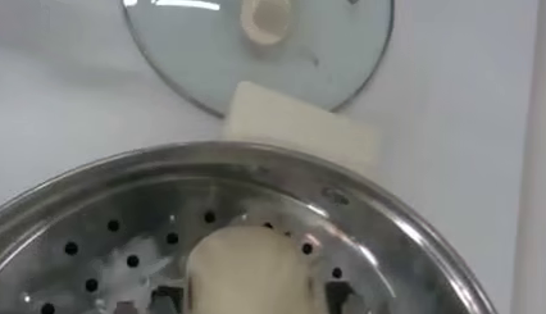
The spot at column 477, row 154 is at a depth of 488 millimetres.
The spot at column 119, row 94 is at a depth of 383 millimetres.
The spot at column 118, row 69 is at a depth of 386 millimetres.
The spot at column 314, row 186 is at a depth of 255 millimetres.
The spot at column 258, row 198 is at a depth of 257 millimetres.
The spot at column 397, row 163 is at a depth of 456 millimetres.
